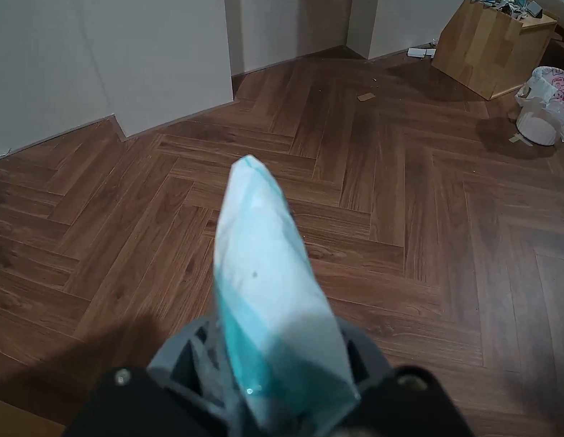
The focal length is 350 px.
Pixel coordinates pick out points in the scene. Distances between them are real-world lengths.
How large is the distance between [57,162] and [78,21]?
0.532 m

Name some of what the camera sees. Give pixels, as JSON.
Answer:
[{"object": "teal-and-white plastic wrapper", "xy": [263, 253]}]

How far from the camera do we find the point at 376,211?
3.708ft

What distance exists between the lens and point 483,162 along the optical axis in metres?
1.291

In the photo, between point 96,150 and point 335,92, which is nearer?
point 96,150

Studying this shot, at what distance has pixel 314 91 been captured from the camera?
1578 mm

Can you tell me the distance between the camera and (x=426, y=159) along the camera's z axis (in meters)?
1.296

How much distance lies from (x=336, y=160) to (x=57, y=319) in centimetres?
101.9

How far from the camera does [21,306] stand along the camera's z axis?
894 millimetres

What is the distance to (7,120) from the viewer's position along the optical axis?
1.223m

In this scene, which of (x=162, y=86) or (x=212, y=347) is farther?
(x=162, y=86)

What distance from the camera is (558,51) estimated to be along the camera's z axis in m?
2.054

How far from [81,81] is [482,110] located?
1735 millimetres

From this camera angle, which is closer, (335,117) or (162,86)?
(162,86)

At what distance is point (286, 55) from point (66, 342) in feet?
5.161

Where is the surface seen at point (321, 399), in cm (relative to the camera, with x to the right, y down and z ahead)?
(0.8, 3.9, 7.3)

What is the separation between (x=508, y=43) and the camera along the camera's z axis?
1.373 m

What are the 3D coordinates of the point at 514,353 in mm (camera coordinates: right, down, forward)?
(601, 352, 842)
